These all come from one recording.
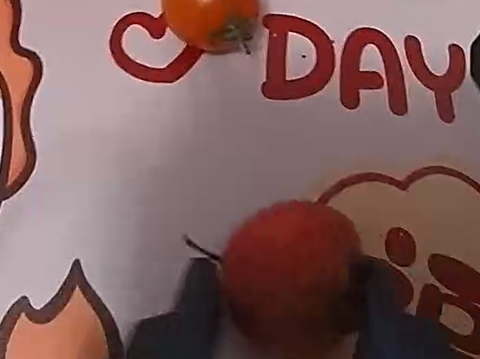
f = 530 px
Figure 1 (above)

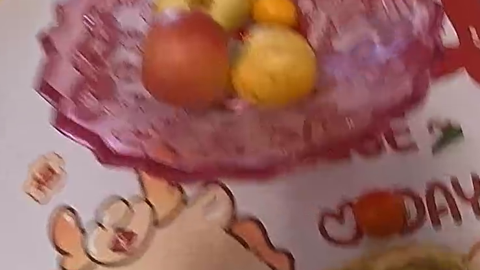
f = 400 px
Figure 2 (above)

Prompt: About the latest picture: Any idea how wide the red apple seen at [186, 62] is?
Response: Somewhere near 5.8 centimetres.

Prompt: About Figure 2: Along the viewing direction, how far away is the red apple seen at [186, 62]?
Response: The red apple seen at [186, 62] sits about 23.0 centimetres away.

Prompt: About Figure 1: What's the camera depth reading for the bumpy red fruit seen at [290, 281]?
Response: Close to 10.8 centimetres.

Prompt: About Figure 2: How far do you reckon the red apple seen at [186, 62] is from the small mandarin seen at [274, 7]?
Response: It's about 10.3 centimetres.

